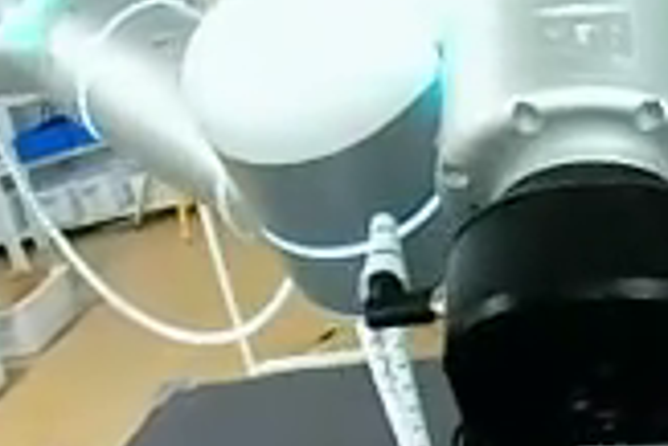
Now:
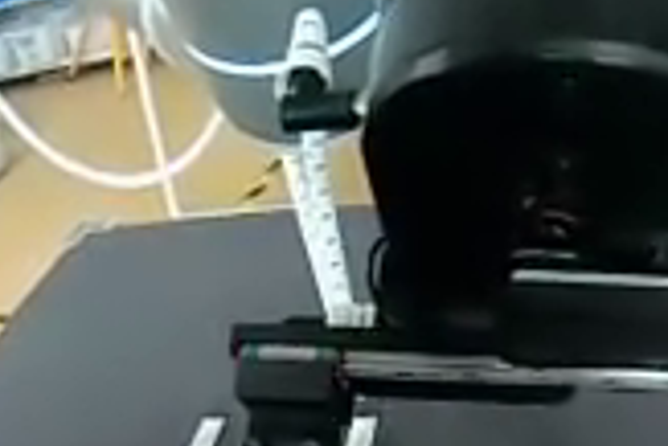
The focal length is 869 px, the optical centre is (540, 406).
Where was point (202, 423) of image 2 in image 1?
out of view
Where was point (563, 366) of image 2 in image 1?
out of view
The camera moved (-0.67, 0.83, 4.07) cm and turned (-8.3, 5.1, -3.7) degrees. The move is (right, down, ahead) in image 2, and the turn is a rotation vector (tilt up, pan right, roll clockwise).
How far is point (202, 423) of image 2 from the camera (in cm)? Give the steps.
In image 1: out of view, so can't triangulate
Depth by eye ≈ 46.7 cm
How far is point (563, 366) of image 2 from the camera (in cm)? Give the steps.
In image 1: out of view, so can't triangulate
Depth by eye ≈ 17.9 cm
